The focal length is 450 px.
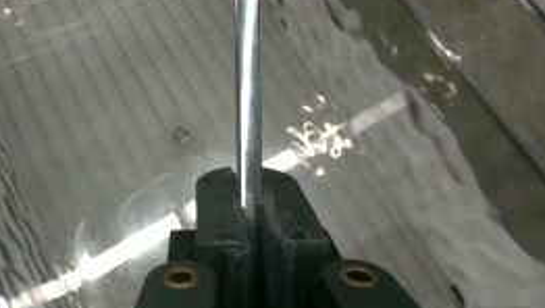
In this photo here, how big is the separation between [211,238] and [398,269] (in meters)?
0.146

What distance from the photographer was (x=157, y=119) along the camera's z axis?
209 mm

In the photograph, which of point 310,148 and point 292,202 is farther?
point 310,148

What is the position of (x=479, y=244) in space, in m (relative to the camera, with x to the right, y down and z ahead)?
(0.078, 0.035, 0.184)

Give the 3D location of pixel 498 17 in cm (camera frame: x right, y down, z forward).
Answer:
(8.1, -4.9, 17.9)

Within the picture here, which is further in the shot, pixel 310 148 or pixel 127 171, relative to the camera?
pixel 310 148

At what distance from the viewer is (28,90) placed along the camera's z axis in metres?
0.203

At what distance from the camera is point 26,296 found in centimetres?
12.0

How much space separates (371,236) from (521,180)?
0.071 m

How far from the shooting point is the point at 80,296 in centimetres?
17.4

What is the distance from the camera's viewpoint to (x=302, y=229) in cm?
8.1

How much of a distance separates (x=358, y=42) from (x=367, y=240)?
85 mm

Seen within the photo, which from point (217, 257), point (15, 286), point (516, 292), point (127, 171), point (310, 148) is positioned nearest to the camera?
point (217, 257)

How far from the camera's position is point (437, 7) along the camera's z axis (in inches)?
7.86

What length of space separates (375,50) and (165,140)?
0.320 ft

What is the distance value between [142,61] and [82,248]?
0.314 feet

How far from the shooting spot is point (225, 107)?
0.714 ft

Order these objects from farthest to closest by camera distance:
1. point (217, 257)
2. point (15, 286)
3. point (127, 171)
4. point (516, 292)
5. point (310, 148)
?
point (310, 148), point (127, 171), point (516, 292), point (15, 286), point (217, 257)

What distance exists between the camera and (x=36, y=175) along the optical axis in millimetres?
189

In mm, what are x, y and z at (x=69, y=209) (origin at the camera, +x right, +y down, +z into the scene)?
(-88, 24, 186)

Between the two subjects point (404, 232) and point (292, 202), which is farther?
point (404, 232)

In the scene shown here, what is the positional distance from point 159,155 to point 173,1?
87mm

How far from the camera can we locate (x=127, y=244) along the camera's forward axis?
0.186 metres
